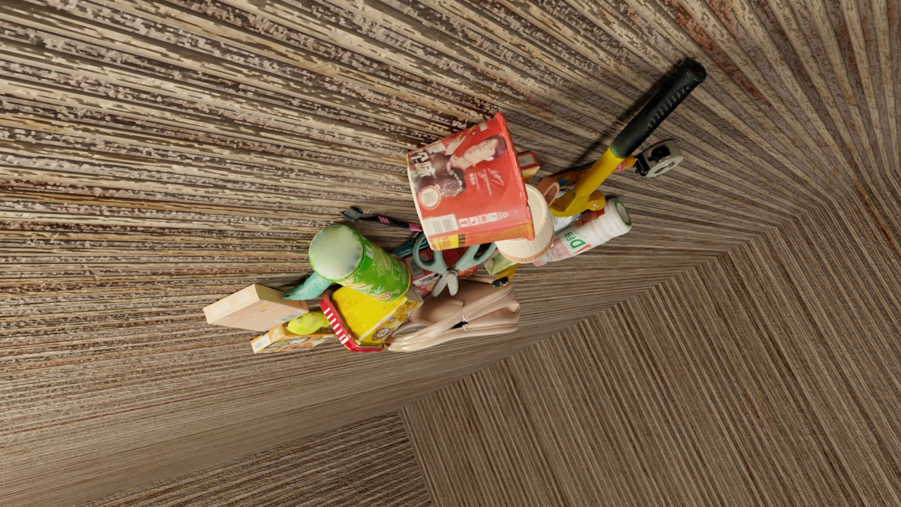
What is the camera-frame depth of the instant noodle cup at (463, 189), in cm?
67.6
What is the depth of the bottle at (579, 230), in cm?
120.2
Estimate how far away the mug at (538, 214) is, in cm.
84.4
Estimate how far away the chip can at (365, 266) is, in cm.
87.0
